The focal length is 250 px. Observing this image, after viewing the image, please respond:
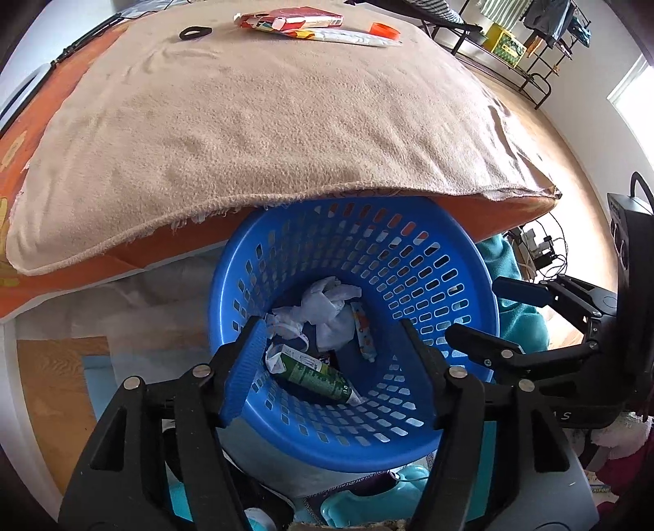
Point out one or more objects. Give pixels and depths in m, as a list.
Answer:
- blue basket (449,261): 0.247 m
- tan blanket (254,122): 0.143 m

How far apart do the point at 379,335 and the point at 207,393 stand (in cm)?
36.6

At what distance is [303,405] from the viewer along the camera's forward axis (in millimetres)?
268

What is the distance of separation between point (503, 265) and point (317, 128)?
39.7 centimetres

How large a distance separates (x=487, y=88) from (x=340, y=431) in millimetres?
598

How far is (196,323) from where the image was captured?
36.4 cm

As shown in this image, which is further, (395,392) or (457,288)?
(395,392)

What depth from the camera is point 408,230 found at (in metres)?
0.27

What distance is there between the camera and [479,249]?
410 millimetres

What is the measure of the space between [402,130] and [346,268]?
241mm

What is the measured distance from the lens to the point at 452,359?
227 millimetres

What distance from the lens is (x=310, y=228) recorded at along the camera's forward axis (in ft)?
0.88

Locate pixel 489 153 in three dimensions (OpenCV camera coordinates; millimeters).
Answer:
(170, -110, 209)

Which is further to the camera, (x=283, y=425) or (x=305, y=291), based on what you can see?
(x=305, y=291)

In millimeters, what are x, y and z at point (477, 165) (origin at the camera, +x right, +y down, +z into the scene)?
(139, -86, 193)

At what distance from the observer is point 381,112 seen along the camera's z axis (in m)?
0.18

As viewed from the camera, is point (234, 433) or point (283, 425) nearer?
point (283, 425)

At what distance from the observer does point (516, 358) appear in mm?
98
